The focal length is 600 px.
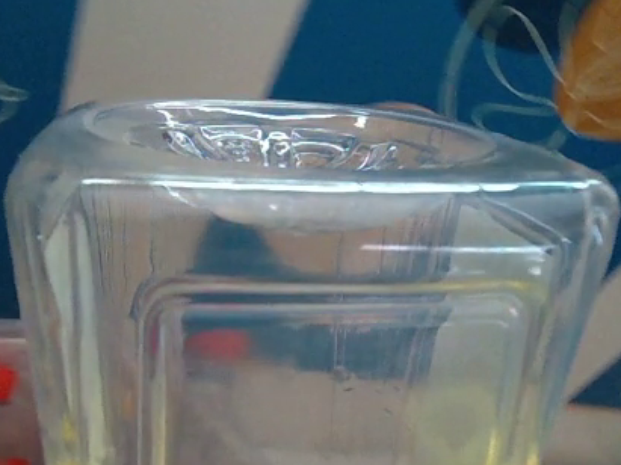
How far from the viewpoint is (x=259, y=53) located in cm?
38.2

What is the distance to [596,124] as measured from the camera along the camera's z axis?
0.48 m

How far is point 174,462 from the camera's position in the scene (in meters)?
0.06

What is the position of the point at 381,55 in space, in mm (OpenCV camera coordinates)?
(46, -116, 402)

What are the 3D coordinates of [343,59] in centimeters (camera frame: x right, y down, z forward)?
(2.1, -11.2, 39.8)

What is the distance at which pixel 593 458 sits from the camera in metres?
0.91

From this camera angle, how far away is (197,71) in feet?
1.25

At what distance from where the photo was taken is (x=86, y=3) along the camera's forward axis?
1.115 feet

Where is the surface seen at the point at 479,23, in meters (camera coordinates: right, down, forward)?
(0.109, -0.135, 0.403)

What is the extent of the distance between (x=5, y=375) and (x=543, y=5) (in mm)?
400

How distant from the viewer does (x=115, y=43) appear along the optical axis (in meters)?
0.36

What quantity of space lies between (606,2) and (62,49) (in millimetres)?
350

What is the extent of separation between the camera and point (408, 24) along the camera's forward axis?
39.2cm

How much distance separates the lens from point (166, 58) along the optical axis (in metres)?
0.37
